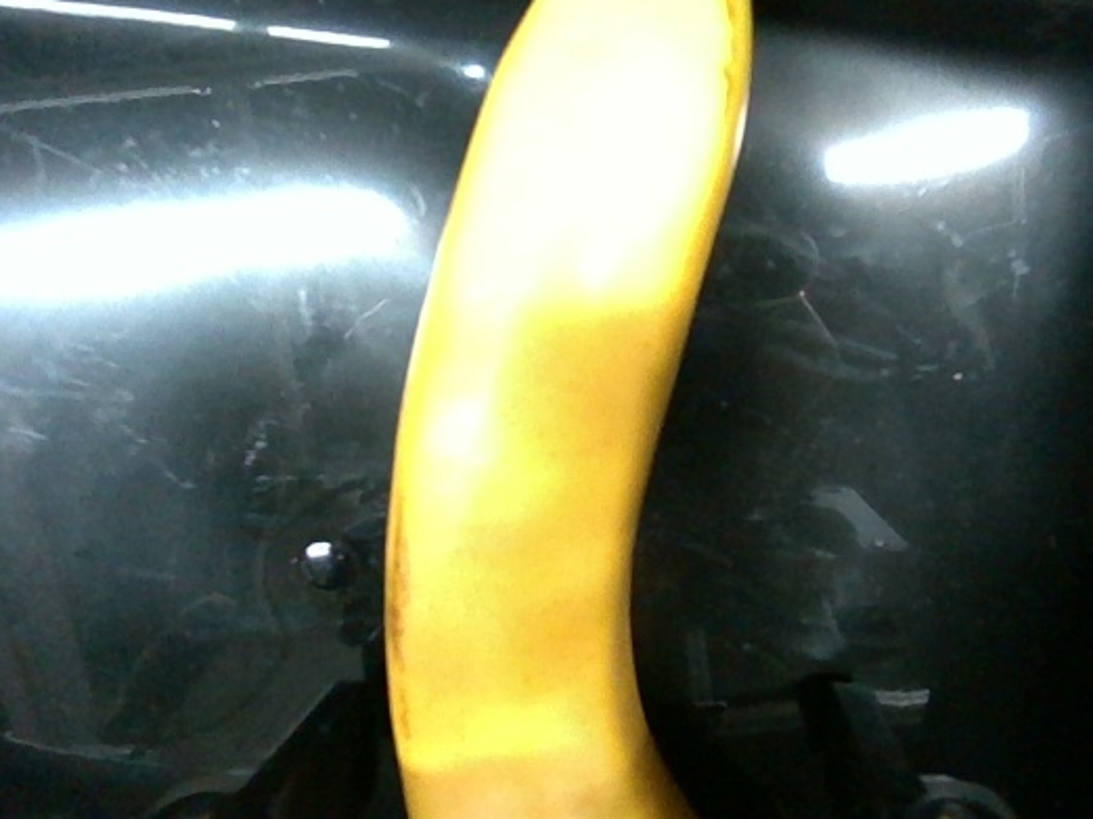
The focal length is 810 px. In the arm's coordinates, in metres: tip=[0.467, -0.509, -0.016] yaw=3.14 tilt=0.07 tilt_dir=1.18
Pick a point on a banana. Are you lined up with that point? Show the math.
Banana: at (551, 459)
Spot straight below the gripper: (600, 732)
Gap right in the picture ≈ 0.001 m
Gap up in the picture ≈ 0.067 m
Picture right, in the arm's axes = (cos(yaw), sin(yaw)) = (cos(3.14), sin(3.14)) = (-1.000, 0.002)
Picture up, in the arm's axes = (-sin(yaw), cos(yaw)) = (-0.002, -1.000)
Move = gap right × picture right + gap up × picture up = 0.001 × (-1.000, 0.002) + 0.067 × (-0.002, -1.000) = (-0.001, -0.067) m
Target = tip + move = (0.467, -0.509) + (-0.001, -0.067) = (0.466, -0.576) m
Length of the move = √((-0.001)² + (-0.067)²) = 0.067 m
Lined up (within 0.02 m)? 0.067 ≥ 0.02, so no
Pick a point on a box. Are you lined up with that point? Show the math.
Box: at (980, 440)
Spot straight below the gripper: (600, 732)
Gap right in the picture ≈ 0.069 m
Gap up in the picture ≈ 0.062 m
Picture right, in the arm's axes = (cos(yaw), sin(yaw)) = (cos(3.14), sin(3.14)) = (-1.000, 0.002)
Picture up, in the arm's axes = (-sin(yaw), cos(yaw)) = (-0.002, -1.000)
Move = gap right × picture right + gap up × picture up = 0.069 × (-1.000, 0.002) + 0.062 × (-0.002, -1.000) = (-0.069, -0.062) m
Target = tip + move = (0.467, -0.509) + (-0.069, -0.062) = (0.398, -0.571) m
Length of the move = √((-0.069)² + (-0.062)²) = 0.093 m
Lined up (within 0.02 m)? 0.093 ≥ 0.02, so no
